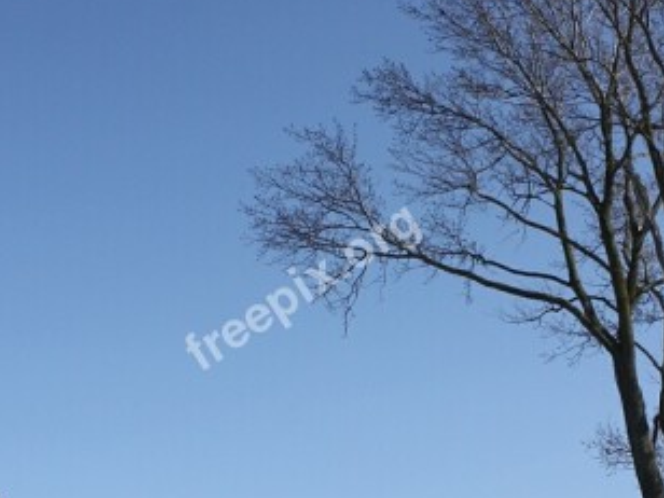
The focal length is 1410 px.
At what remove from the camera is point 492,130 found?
29463 mm

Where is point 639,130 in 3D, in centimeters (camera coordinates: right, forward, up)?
(598, 2763, 229)

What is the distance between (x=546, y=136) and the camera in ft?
96.9

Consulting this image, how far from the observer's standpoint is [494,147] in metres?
29.6

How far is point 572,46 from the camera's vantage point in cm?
2819

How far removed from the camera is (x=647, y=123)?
27.6 meters

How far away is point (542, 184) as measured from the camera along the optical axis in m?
29.8

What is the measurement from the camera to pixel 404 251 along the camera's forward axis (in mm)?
29330

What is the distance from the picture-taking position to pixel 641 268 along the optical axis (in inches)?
1190

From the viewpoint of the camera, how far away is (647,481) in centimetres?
2712
